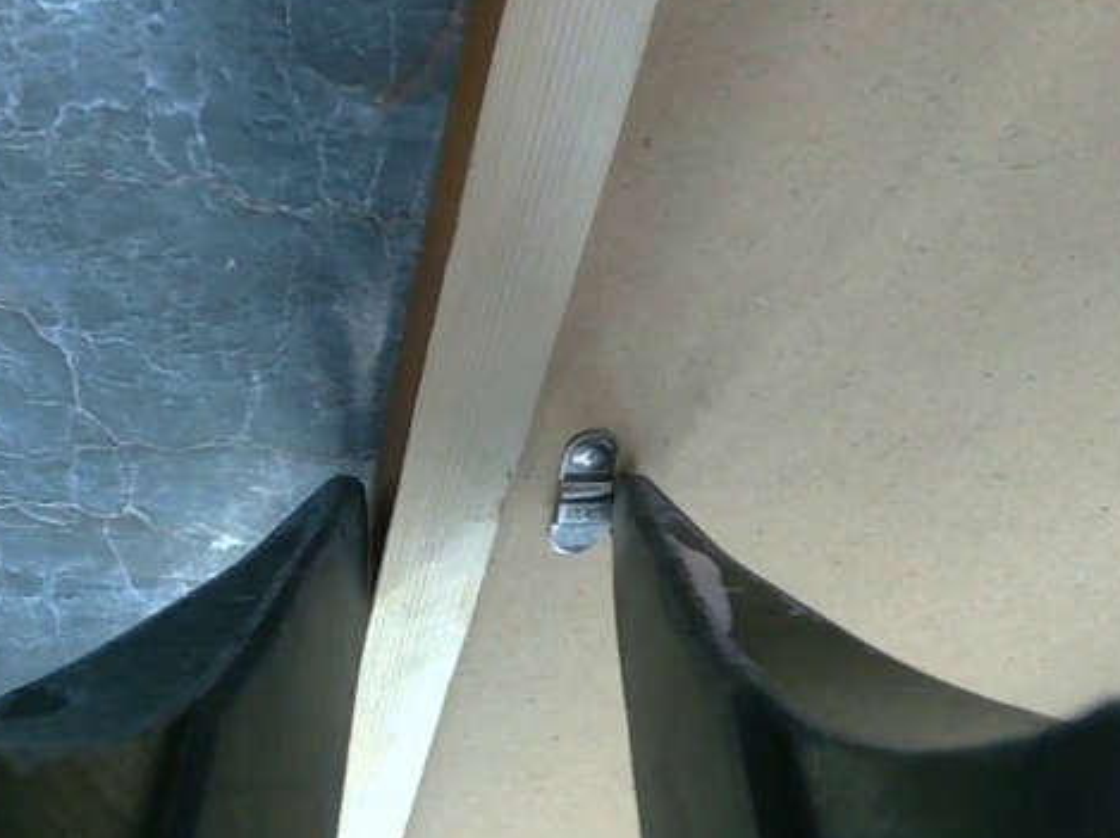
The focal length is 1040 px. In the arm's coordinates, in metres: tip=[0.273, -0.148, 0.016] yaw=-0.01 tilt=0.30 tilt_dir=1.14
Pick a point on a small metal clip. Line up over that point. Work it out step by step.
Small metal clip: pixel (583, 502)
Where the gripper would land: (485, 502)
Gap right in the image ≈ 0.015 m
Gap up in the image ≈ -0.006 m
Image right, in the arm's axes = (cos(yaw), sin(yaw)) = (cos(-0.01), sin(-0.01)) = (1.000, -0.010)
Image up, in the arm's axes = (-sin(yaw), cos(yaw)) = (0.010, 1.000)
Move = gap right · image right + gap up · image up = 0.015 · (1.000, -0.010) + (-0.006) · (0.010, 1.000) = (0.015, -0.006) m
Target = tip + move = (0.273, -0.148) + (0.015, -0.006) = (0.288, -0.154) m
Distance to move = √(0.015² + (-0.006)²) = 0.016 m
Already lined up (within 0.02 m)? 0.016 < 0.02, so yes
